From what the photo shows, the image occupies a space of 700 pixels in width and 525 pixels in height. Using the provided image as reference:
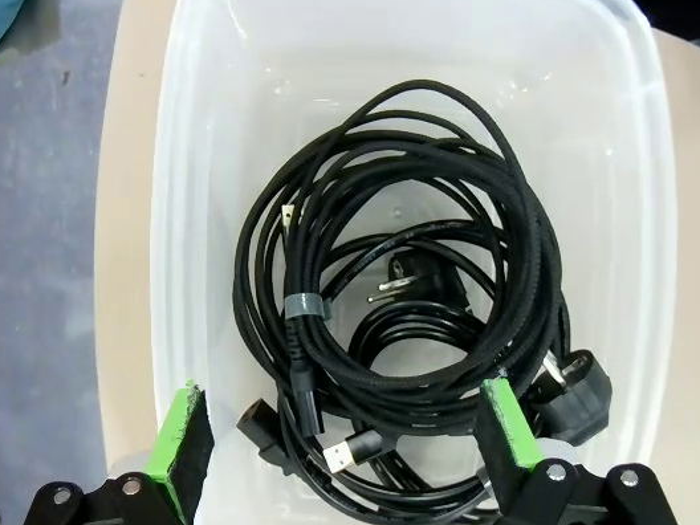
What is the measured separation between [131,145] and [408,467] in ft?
0.832

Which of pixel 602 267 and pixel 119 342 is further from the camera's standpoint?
pixel 119 342

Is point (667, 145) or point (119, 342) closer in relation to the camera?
point (667, 145)

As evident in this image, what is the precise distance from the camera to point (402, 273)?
0.245 meters

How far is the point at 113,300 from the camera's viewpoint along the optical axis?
0.269 metres

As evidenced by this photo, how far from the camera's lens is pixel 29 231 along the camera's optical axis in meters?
1.073

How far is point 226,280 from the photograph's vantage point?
9.64 inches

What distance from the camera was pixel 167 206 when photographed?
15.5 cm

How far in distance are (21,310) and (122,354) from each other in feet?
3.599

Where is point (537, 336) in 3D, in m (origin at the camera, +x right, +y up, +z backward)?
(0.081, -0.032, -0.197)

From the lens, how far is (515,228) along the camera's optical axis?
0.211 m

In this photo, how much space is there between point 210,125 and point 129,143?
4.33 inches

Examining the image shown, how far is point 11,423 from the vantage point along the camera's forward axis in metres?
1.087

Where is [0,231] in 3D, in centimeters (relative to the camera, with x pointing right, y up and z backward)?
(-94.4, 8.9, -106.3)

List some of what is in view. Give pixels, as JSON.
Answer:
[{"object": "clear plastic bin", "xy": [214, 102]}, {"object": "cables", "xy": [405, 302]}]

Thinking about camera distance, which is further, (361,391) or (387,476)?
(387,476)

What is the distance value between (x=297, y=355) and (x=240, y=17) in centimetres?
15.5

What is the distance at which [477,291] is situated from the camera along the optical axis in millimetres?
269
